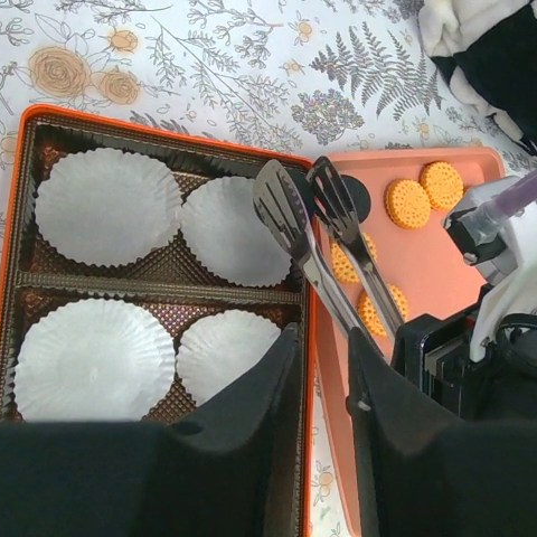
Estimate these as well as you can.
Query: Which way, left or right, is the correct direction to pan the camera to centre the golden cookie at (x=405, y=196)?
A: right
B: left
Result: A
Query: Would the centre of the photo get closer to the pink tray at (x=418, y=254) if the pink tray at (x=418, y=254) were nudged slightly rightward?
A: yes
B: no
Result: B
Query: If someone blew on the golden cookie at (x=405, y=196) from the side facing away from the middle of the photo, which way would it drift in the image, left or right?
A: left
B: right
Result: A
